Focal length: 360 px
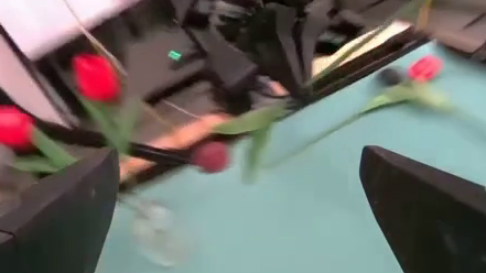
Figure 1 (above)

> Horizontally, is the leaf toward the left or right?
Left.
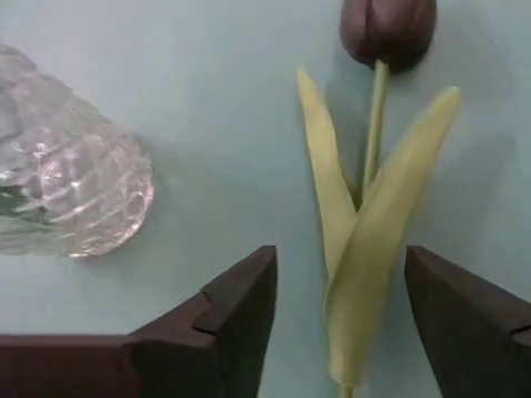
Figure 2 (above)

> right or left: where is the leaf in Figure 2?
Right.
